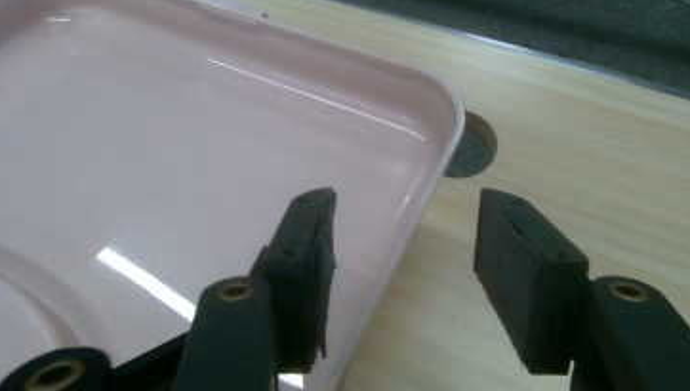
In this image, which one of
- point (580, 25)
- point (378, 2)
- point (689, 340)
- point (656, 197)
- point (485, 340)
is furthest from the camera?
point (378, 2)

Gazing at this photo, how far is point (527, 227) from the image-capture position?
7.8 centimetres

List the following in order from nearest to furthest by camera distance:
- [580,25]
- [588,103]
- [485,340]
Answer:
1. [485,340]
2. [588,103]
3. [580,25]

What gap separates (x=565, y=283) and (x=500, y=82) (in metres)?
0.23

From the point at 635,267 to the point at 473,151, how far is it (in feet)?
0.35

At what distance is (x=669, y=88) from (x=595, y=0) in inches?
13.19

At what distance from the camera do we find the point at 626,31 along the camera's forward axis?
1052mm

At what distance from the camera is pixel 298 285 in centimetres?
7.2

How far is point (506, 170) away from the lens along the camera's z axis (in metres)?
0.24

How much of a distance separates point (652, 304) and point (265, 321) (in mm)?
59

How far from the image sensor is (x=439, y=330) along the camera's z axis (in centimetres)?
20.5

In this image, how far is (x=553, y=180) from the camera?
23.2 centimetres

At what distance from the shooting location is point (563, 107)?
25.2 cm

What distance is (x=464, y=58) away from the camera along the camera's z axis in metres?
0.28

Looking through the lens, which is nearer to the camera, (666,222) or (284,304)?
(284,304)

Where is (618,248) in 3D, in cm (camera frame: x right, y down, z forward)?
(14.5, 2.8, 21.1)

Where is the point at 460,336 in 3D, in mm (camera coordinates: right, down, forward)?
(57, 70, 202)

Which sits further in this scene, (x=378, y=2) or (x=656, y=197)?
(x=378, y=2)

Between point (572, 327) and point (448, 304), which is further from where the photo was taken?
point (448, 304)

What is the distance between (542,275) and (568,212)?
7.03 inches

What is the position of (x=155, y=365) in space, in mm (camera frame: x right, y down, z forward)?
(-29, 26, 65)

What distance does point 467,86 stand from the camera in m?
0.27

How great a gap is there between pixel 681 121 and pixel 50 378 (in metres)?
0.31
